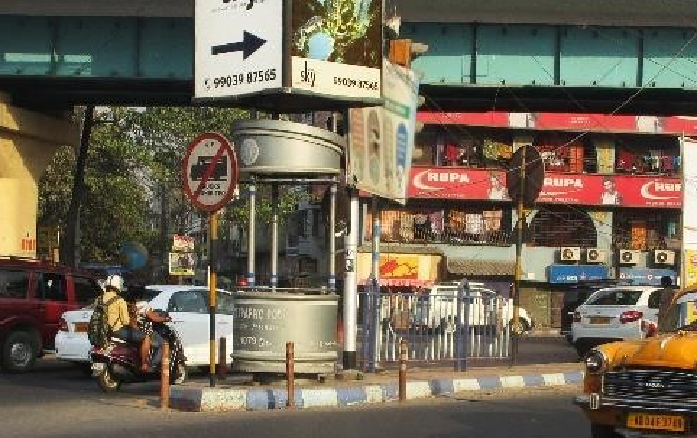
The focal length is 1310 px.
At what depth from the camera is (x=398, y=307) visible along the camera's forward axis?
68.6 ft

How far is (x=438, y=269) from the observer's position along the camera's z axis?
5839cm

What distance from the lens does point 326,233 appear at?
203 feet

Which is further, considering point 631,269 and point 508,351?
point 631,269

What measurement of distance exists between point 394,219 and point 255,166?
142ft

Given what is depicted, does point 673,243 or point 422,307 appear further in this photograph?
point 673,243

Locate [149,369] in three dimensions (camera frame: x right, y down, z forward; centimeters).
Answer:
(-285, 216, 1869)

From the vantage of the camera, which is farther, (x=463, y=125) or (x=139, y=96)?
(x=463, y=125)

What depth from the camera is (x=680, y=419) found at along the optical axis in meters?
10.3

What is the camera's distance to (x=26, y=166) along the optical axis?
30.5 metres

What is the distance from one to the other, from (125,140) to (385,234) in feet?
48.9

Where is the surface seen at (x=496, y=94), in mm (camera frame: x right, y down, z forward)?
(3231, -2708, 28803)

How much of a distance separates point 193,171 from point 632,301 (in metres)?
15.3

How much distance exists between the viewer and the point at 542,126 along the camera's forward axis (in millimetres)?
59513

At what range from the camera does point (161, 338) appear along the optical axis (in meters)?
18.9

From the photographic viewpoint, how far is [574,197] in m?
60.2

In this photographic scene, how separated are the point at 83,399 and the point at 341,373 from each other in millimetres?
3886

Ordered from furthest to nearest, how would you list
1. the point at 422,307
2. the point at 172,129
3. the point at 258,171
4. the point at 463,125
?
the point at 463,125 → the point at 172,129 → the point at 422,307 → the point at 258,171

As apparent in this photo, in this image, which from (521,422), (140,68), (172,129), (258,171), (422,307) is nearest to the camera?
(521,422)

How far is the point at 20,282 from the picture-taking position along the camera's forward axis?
2394 cm

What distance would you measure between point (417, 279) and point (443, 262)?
63.5 inches

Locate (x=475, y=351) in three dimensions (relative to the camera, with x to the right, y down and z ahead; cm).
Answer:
(212, 223, 2196)

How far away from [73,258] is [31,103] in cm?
677
